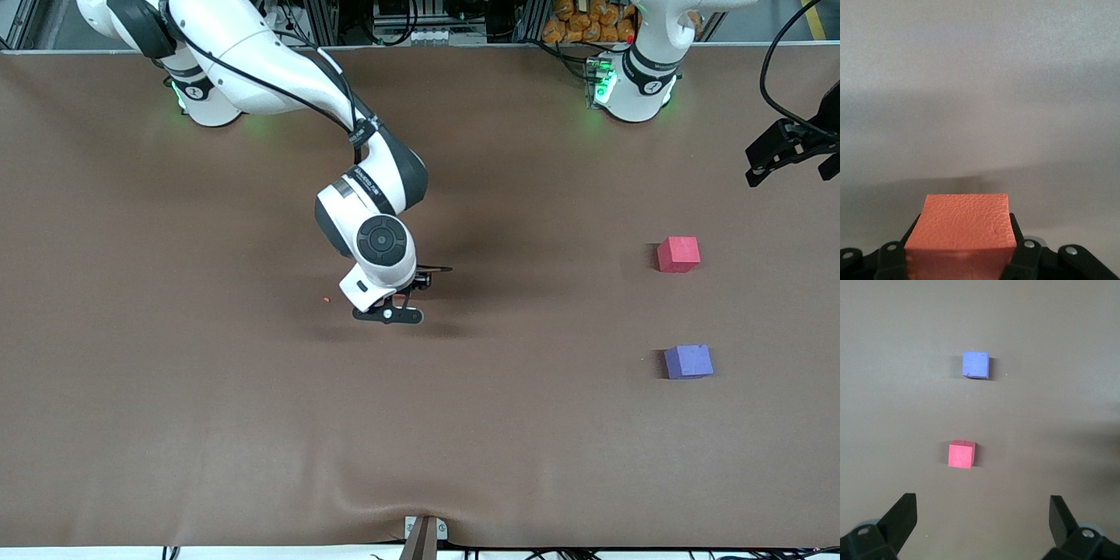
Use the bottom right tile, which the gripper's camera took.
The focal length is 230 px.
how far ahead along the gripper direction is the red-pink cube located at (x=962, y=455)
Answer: I'd say 41.9 centimetres.
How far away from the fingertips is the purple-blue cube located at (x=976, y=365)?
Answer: My estimate: 44.7 centimetres.
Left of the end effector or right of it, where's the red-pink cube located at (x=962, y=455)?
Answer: Going by the photo, left.
